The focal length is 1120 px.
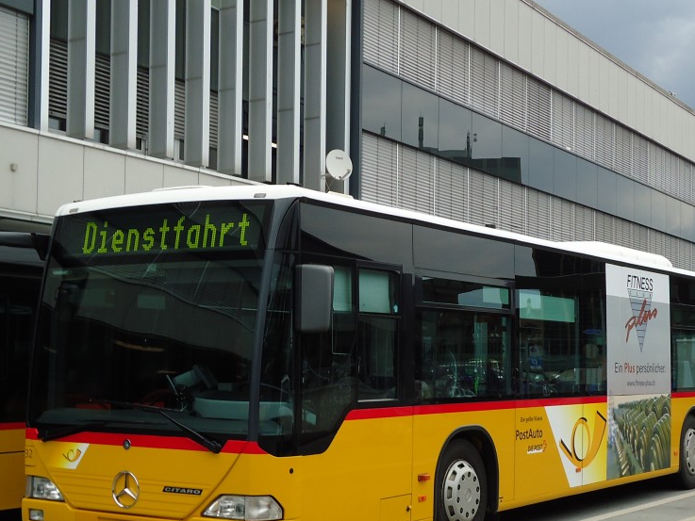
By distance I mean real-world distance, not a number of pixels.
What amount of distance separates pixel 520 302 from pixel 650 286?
3864 mm

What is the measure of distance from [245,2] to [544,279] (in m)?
12.0

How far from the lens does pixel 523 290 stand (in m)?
11.3

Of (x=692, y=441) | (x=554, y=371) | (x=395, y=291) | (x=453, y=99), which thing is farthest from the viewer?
(x=453, y=99)

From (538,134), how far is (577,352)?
18774 millimetres

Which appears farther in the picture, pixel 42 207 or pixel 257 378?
pixel 42 207

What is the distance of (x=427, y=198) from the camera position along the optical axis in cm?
2570

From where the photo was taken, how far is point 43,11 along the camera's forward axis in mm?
17661

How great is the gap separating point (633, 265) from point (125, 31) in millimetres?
9389

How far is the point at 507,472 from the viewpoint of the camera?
10.9 metres

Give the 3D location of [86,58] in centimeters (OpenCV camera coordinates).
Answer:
(-411, -318, 1802)

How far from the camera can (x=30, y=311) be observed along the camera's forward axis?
37.3ft

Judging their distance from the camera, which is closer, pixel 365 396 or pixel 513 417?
pixel 365 396

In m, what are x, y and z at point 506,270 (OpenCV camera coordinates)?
(1.60, 0.10, 11.11)

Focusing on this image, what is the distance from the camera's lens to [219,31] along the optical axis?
2093cm

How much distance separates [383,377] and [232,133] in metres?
12.1

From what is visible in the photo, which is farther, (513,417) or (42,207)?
(42,207)

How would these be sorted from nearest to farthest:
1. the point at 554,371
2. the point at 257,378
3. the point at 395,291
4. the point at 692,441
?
1. the point at 257,378
2. the point at 395,291
3. the point at 554,371
4. the point at 692,441

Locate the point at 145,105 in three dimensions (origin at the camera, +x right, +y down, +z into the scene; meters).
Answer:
(-3.45, -2.66, 19.52)

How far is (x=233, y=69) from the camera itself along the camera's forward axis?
20711 millimetres

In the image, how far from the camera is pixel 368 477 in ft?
29.1

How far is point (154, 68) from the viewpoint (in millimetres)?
19423

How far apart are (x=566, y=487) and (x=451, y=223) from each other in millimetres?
3546
